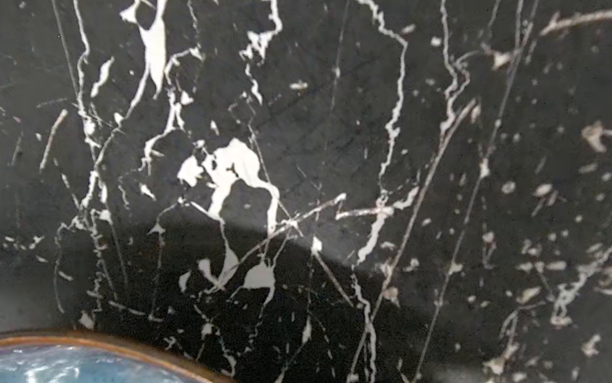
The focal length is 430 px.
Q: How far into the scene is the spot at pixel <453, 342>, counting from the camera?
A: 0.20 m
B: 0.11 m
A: B
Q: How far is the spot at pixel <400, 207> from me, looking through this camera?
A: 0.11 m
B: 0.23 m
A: A
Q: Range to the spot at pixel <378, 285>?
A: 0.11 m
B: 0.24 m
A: A
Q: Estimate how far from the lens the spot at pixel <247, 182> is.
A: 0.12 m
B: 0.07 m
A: A
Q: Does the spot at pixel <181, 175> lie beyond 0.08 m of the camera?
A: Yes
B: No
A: A
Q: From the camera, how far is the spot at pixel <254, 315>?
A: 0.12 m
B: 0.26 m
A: A
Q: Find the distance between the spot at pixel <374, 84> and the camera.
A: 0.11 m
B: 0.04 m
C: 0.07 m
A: A
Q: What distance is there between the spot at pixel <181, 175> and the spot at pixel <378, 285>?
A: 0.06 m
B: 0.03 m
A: A
